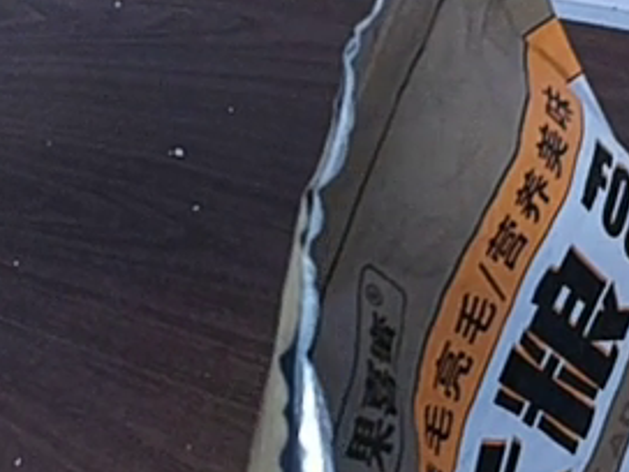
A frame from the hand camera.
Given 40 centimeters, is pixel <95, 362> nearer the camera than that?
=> no
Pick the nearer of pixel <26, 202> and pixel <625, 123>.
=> pixel <625, 123>
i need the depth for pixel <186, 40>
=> ~62.2 centimeters
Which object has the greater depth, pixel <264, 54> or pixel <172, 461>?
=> pixel <264, 54>
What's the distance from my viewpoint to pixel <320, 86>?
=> ~54.8 centimeters
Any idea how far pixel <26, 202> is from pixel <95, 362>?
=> ~16.7 centimeters
